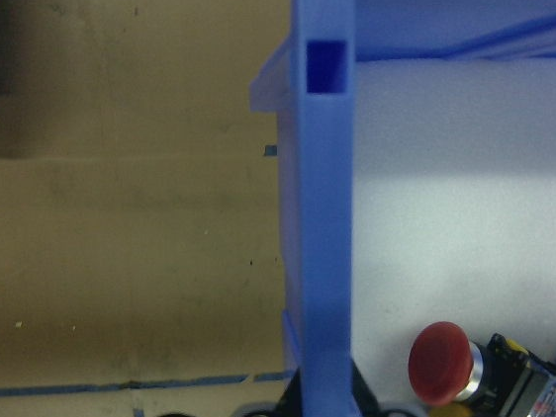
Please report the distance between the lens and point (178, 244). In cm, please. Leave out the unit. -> 43.0
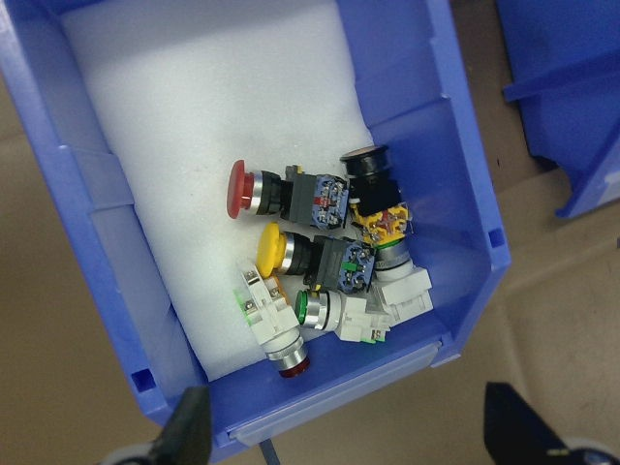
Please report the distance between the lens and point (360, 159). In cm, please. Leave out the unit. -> 29.7
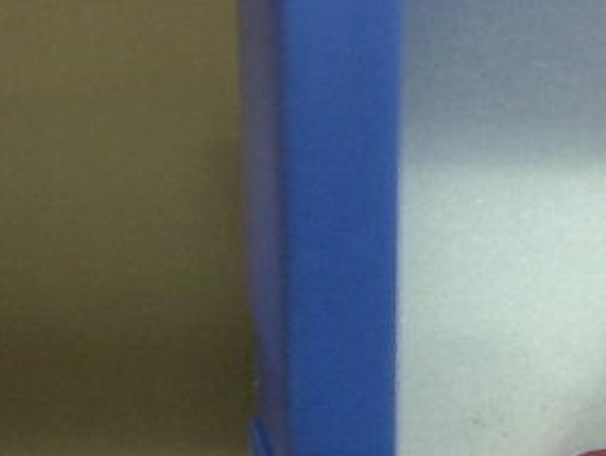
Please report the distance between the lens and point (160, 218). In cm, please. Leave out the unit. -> 34.7
